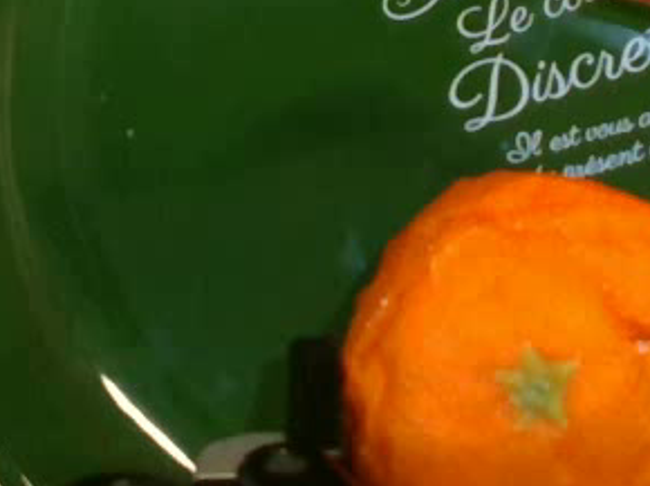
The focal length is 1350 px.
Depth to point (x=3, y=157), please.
220 mm
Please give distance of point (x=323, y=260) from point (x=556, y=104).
47 mm
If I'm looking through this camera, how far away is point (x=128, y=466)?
212 mm
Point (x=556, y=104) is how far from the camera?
228 mm
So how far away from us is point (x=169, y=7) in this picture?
229 mm
